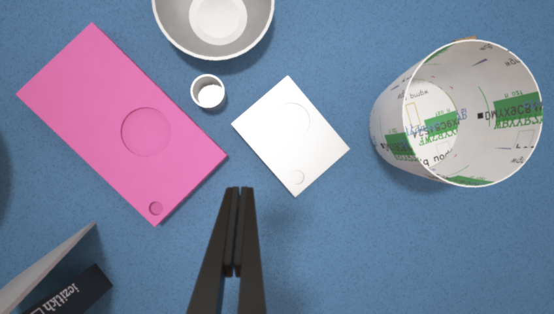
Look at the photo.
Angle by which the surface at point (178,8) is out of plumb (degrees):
43 degrees
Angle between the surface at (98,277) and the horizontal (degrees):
90 degrees
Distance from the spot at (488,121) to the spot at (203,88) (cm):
32 cm
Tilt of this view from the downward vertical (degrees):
4 degrees
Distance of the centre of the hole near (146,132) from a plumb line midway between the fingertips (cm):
12 cm
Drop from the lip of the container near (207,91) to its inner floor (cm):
3 cm
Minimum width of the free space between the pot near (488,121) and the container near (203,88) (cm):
17 cm
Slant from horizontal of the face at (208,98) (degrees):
0 degrees
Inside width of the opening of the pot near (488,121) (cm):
13 cm
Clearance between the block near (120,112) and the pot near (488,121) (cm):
17 cm
